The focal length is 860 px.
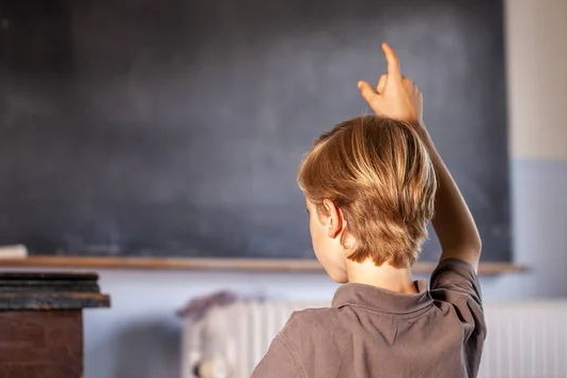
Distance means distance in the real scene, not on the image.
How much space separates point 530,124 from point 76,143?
2005mm

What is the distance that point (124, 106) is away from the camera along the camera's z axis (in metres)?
3.23

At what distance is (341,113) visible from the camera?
11.8ft

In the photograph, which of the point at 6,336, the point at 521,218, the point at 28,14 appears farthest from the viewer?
the point at 521,218

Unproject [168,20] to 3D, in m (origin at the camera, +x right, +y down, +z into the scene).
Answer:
(-0.44, -0.65, 3.33)

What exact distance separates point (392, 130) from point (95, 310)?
2272 mm

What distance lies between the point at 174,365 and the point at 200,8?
138 centimetres

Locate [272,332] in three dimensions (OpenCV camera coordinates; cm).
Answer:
(-4, 53, 320)

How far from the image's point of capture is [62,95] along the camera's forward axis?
10.2 feet

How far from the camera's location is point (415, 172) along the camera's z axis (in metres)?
1.00

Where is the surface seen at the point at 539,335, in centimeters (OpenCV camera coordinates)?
(106, 61, 357)

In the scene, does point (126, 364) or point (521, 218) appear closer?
point (126, 364)

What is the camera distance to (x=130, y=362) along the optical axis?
3165mm

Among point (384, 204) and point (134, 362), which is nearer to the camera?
point (384, 204)

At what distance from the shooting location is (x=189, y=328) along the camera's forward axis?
3.17 m

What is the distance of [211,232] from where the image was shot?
3.30 meters

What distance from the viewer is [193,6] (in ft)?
11.1

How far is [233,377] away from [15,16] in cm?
152

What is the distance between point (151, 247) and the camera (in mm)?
3185

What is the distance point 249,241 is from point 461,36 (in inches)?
52.8

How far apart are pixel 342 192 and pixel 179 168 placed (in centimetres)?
232

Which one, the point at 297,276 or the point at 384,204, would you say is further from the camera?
the point at 297,276

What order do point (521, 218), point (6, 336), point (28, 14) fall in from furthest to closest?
point (521, 218) > point (28, 14) > point (6, 336)
